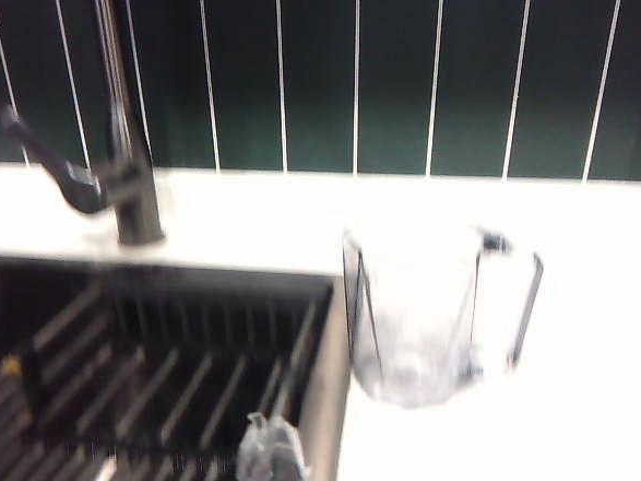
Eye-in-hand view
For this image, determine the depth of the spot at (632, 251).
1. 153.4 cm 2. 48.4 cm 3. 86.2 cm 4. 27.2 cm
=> 2
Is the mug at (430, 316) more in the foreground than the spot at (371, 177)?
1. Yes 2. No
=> 1
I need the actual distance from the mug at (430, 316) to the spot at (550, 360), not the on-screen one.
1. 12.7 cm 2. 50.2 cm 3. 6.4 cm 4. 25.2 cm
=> 1
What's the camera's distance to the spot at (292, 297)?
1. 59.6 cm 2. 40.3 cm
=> 2
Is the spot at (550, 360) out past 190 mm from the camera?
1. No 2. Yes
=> 2
